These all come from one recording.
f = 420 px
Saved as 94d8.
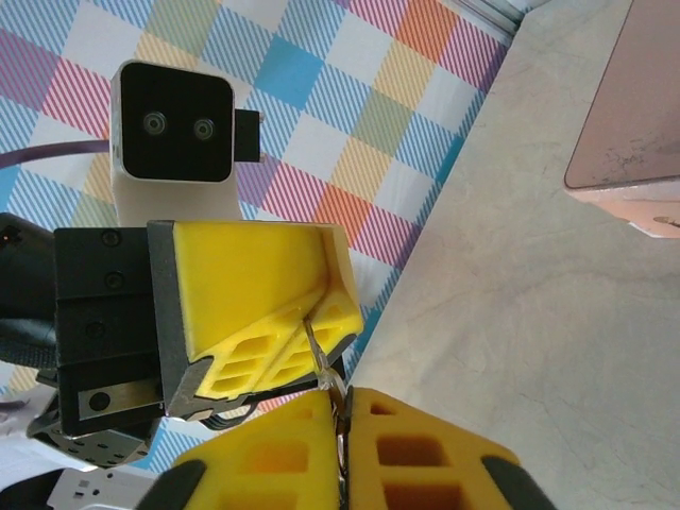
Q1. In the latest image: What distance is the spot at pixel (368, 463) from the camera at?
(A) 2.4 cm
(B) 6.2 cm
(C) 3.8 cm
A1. (B) 6.2 cm

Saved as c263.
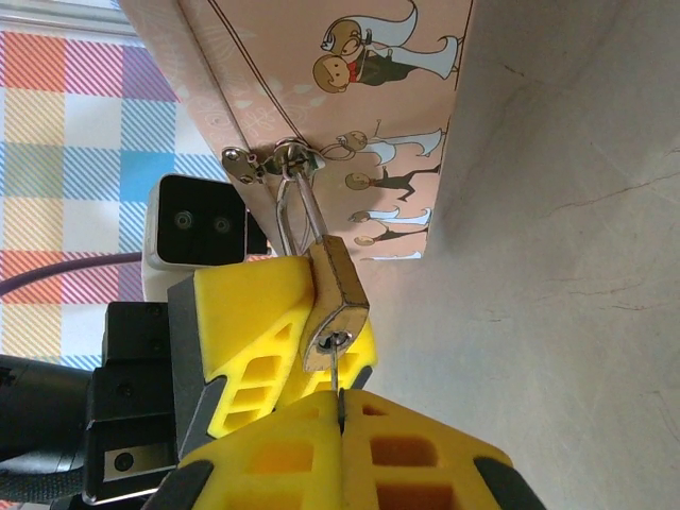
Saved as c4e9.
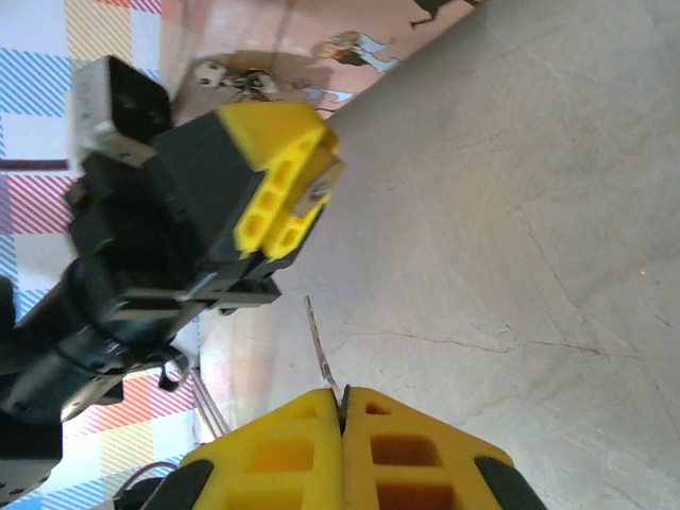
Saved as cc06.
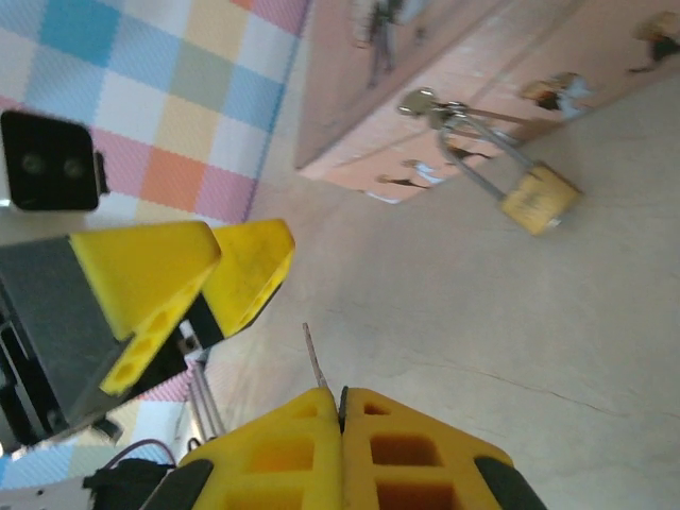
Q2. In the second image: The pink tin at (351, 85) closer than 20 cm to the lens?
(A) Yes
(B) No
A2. (A) Yes

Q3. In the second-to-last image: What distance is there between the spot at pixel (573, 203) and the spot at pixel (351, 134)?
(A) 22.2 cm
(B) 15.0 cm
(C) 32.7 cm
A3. (B) 15.0 cm

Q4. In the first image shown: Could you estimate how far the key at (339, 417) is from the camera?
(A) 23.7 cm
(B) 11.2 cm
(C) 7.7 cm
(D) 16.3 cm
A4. (C) 7.7 cm

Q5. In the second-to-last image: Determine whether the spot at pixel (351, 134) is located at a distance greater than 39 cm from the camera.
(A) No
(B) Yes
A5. (A) No

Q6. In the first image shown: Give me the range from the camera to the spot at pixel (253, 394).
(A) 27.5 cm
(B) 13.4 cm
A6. (B) 13.4 cm

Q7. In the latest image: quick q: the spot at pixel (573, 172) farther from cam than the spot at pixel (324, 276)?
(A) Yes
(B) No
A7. (B) No

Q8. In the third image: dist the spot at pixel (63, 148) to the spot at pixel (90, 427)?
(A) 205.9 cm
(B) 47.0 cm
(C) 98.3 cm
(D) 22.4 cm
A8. (B) 47.0 cm

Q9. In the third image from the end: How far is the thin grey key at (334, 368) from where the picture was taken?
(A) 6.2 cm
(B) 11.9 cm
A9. (B) 11.9 cm

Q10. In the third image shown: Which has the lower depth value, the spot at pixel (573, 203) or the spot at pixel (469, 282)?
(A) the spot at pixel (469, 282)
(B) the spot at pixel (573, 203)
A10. (B) the spot at pixel (573, 203)

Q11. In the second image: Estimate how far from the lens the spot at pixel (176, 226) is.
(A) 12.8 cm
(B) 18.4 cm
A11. (B) 18.4 cm

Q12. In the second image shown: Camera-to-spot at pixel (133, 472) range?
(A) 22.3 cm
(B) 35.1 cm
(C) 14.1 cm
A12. (C) 14.1 cm

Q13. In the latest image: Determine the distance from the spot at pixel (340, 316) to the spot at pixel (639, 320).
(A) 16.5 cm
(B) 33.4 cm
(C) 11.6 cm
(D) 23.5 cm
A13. (D) 23.5 cm

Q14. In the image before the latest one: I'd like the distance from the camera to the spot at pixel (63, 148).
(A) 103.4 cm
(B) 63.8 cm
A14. (B) 63.8 cm

